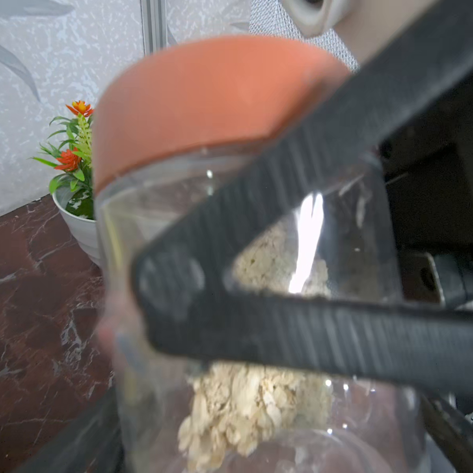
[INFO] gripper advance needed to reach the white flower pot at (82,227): 0.219 metres
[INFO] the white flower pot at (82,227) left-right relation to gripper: left
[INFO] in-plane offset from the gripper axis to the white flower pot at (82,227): left: 0.224 metres, down: 0.045 metres
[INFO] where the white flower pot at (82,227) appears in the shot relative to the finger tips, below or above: above
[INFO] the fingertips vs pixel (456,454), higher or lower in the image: higher
